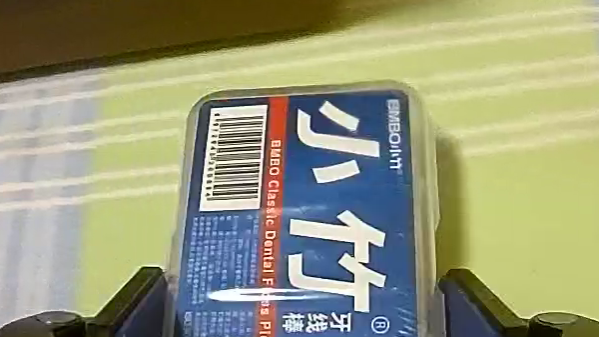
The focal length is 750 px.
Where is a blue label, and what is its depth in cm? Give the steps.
Location: (298, 251)
Edges: (180, 265), (416, 265)
Size in pixels = 416 − 180 = 236 px
True size ≈ 4.1 cm
Depth = focal length × true size / size in pixels = 750 × 4.1 / 236 = 13.0 cm
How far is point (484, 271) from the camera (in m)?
0.171
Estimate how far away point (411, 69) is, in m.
0.204
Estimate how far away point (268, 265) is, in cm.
12.7
